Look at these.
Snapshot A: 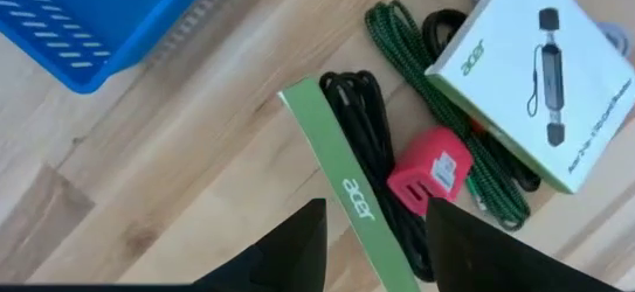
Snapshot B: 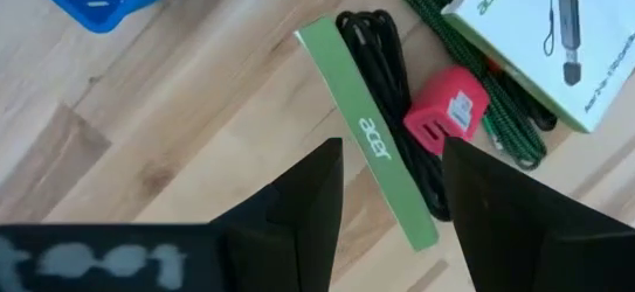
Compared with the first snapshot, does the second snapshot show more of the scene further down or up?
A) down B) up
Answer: A
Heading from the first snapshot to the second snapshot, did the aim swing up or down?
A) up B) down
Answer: B
